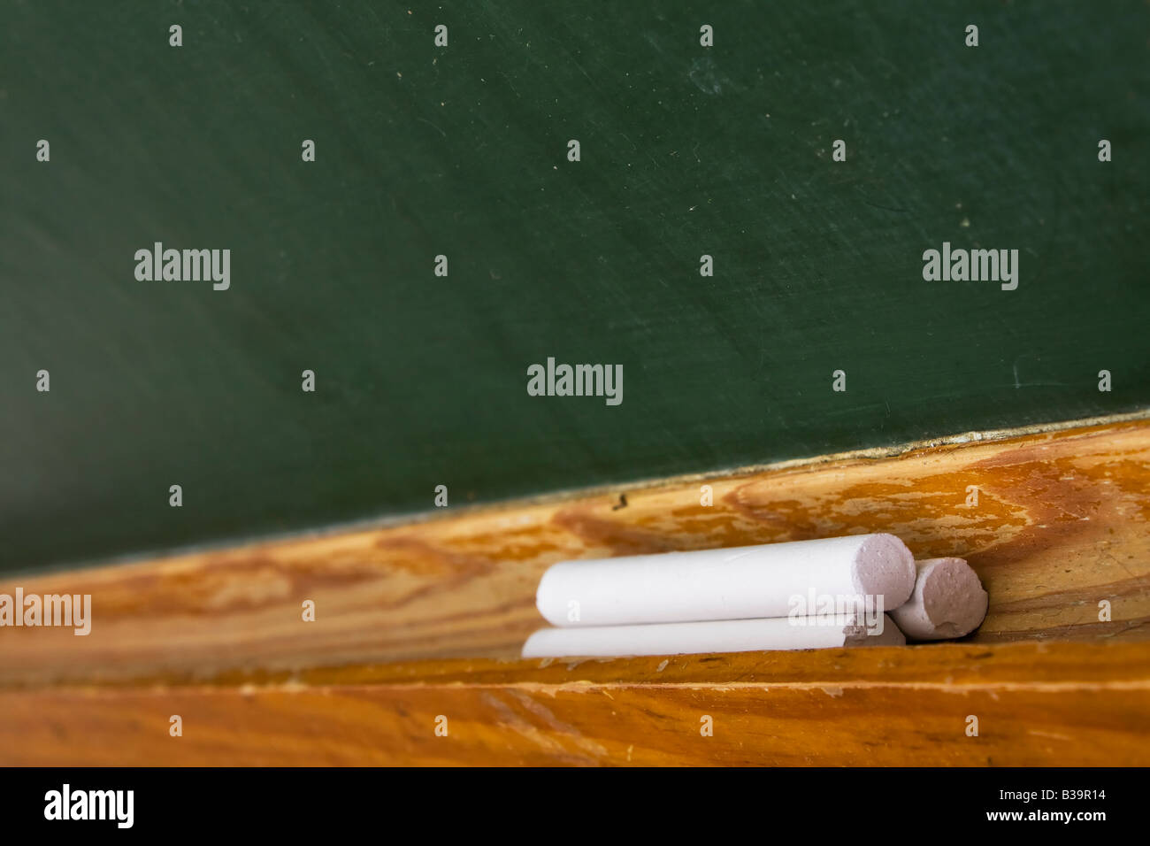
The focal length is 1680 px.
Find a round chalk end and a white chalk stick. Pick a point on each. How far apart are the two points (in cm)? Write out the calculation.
Round chalk end: pixel (953, 597), depth: about 24.7 cm
White chalk stick: pixel (706, 639), depth: about 26.4 cm
Difference across the image: about 3.6 cm
Depth difference = 26.4 - 24.7 = 1.7 cm
Distance = sqrt(difference across the image^2 + depth difference^2) = sqrt(3.6^2 + 1.7^2) = 4.0 cm
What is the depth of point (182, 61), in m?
0.317
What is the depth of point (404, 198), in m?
0.296
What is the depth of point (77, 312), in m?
0.357
